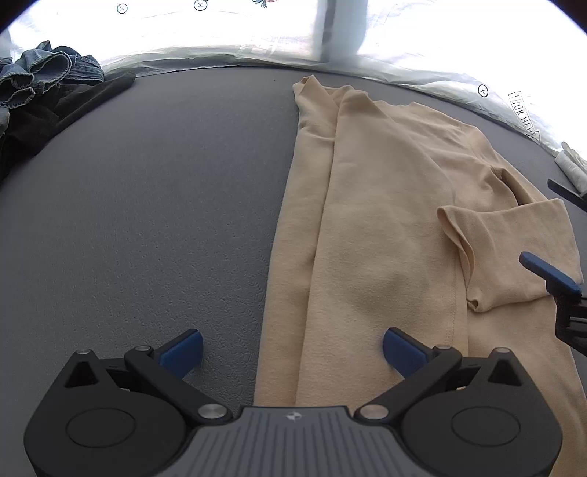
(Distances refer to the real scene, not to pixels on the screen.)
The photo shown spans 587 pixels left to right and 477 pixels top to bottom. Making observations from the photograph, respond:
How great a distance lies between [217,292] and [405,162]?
18.6cm

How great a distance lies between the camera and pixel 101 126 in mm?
287

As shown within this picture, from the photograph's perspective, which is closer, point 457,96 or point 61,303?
point 61,303

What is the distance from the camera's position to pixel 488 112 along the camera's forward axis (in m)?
0.382

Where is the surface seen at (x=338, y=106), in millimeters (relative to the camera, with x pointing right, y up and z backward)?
(52, 181, -268)

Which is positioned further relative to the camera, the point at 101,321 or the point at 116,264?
the point at 116,264

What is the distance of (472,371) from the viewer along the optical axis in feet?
0.258

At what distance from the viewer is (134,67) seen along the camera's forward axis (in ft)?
1.310

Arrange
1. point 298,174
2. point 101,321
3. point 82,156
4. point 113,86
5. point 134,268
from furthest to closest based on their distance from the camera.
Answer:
point 113,86 → point 82,156 → point 298,174 → point 134,268 → point 101,321

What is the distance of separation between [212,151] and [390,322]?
21.9 centimetres

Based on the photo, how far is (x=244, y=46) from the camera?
0.390 metres

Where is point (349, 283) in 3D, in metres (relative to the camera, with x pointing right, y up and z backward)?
(0.033, -0.009, -0.155)

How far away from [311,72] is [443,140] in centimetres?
26.3

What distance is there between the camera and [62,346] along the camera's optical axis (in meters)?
0.135

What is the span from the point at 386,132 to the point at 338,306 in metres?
0.187

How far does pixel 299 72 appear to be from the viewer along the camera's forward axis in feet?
1.271

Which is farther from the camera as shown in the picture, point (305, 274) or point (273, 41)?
point (273, 41)

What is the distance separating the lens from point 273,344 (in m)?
0.137

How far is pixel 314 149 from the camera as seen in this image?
0.221 metres

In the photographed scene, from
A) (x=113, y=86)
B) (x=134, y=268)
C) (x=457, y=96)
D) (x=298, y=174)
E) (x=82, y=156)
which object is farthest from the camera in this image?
(x=457, y=96)

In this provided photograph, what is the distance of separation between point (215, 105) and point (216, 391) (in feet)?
1.085

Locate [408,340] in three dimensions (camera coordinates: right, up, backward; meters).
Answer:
(0.052, -0.033, -0.112)

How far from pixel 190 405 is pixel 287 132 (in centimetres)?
27.4
